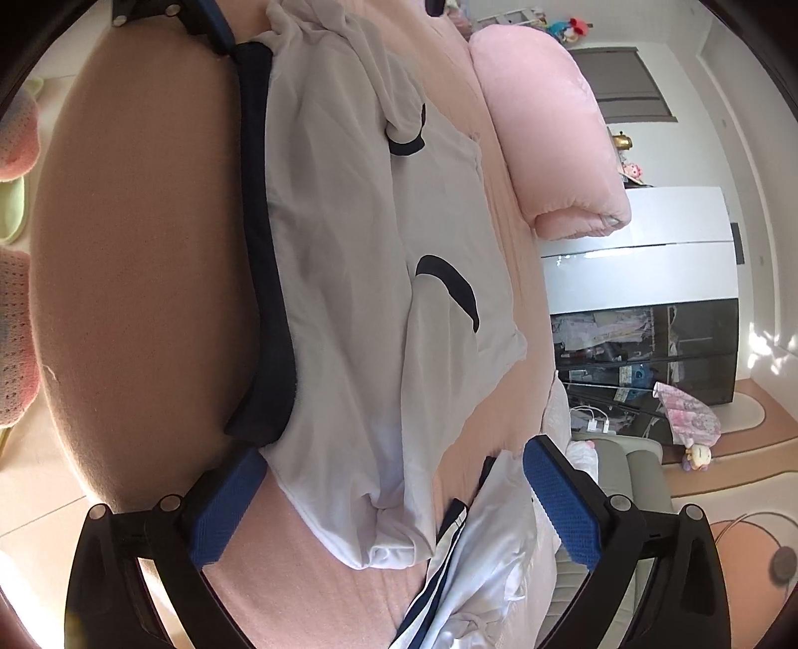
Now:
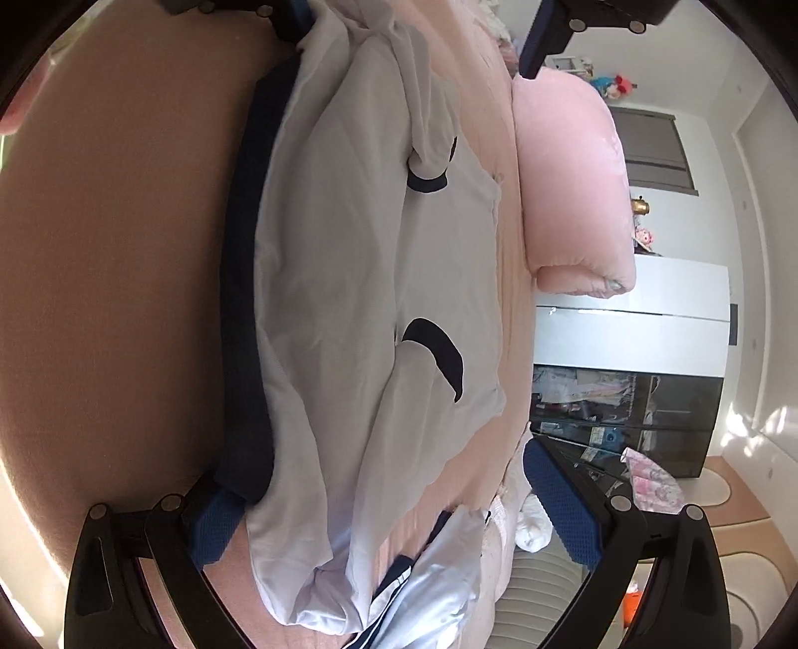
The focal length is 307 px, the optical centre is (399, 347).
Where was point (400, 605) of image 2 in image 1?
[462, 552]
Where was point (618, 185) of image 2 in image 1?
[594, 123]
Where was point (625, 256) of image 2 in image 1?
[616, 190]
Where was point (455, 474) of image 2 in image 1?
[492, 416]
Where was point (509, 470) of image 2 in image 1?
[546, 418]
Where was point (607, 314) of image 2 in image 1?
[612, 254]
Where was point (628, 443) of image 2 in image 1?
[657, 377]
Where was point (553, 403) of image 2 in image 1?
[577, 350]
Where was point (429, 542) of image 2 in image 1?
[479, 487]
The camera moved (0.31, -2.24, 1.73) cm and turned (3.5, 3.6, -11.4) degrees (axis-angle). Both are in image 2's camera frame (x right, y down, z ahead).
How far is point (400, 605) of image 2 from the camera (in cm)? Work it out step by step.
In image 1: (462, 552)
Lens distortion: too large to triangulate
Depth ≈ 18.2 cm
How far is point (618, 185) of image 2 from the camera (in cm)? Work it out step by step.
In image 1: (594, 123)
Lens distortion: too large to triangulate
Depth ≈ 64.2 cm
